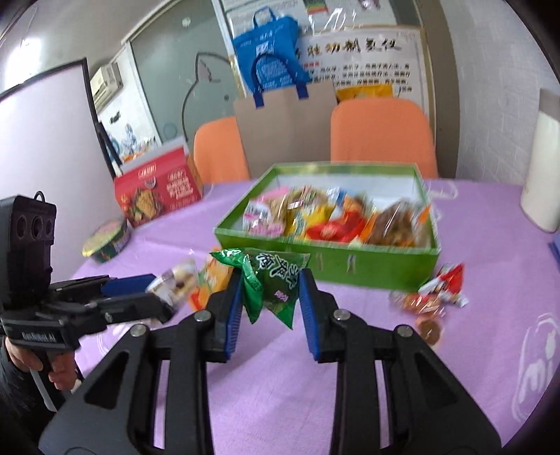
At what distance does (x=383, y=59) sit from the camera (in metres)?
0.630

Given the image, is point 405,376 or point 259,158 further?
point 259,158

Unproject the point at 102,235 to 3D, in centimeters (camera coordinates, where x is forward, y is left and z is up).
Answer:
(43.4, 43.4, -3.9)

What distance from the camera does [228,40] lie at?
801 millimetres

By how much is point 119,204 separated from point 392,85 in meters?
1.112

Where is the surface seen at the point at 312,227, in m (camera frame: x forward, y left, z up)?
(0.239, -0.047, -0.008)

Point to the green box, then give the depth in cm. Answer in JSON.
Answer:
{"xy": [350, 259], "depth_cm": 20.9}

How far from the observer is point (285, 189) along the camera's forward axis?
0.946ft

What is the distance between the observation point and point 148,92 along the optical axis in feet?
3.963

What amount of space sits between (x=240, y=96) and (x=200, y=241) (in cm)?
95.5

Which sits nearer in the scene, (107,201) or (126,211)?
(126,211)

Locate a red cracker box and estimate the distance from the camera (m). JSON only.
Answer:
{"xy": [158, 189], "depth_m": 0.494}

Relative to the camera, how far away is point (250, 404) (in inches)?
5.85

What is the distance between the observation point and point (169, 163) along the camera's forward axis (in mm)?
488

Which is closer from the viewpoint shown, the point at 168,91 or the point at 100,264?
the point at 100,264

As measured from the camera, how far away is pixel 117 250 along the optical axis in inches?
16.93

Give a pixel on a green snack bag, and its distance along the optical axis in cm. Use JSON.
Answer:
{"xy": [273, 280], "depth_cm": 10.3}

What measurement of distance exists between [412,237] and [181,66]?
57.54 inches

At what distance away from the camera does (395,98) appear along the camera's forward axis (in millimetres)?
528

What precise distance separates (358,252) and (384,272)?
4.1 centimetres
